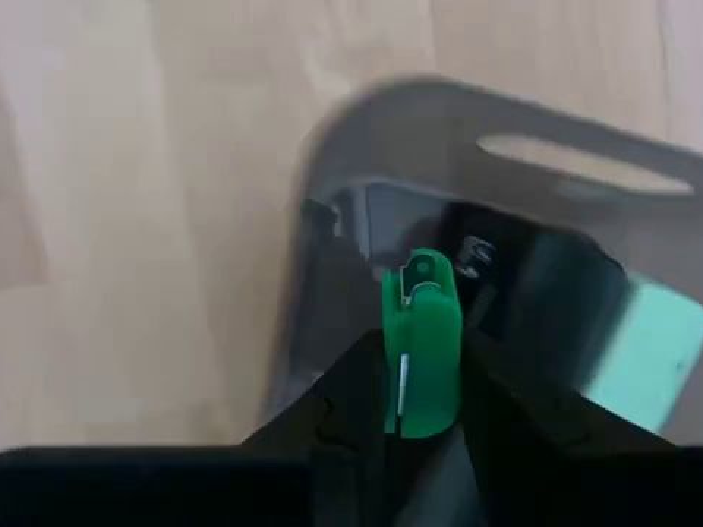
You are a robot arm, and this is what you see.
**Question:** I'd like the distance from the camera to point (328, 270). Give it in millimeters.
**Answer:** 169 mm

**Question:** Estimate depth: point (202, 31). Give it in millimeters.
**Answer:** 157 mm

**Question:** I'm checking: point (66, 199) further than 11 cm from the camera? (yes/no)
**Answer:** yes

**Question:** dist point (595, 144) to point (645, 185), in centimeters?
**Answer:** 2.8 cm

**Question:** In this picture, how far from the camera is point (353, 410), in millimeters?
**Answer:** 67 mm

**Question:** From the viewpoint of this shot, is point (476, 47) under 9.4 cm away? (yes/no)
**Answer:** no

